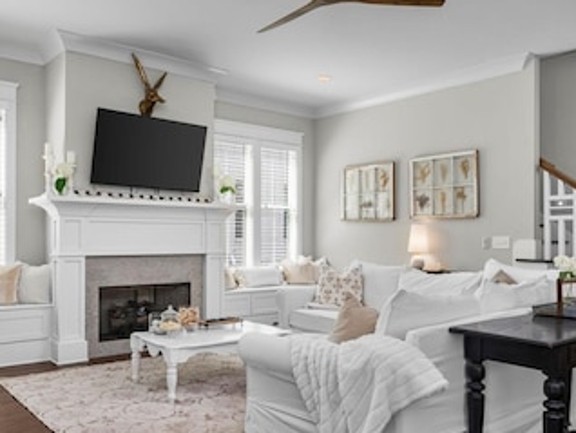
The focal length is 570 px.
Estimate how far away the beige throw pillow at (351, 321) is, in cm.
290.9
